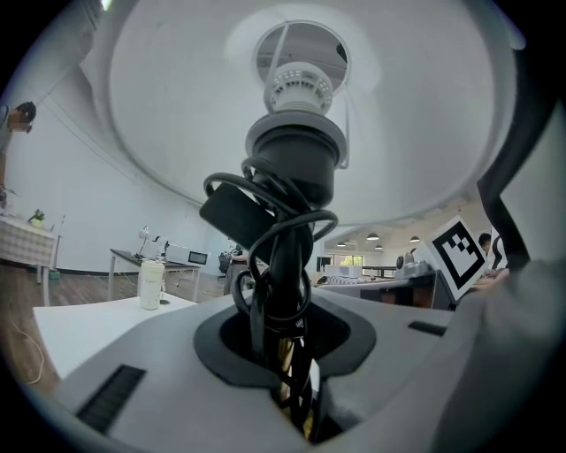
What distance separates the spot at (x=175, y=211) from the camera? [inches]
135 inches.
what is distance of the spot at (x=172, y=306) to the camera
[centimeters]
41 centimeters.
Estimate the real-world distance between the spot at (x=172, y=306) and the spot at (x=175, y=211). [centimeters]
419 centimeters.
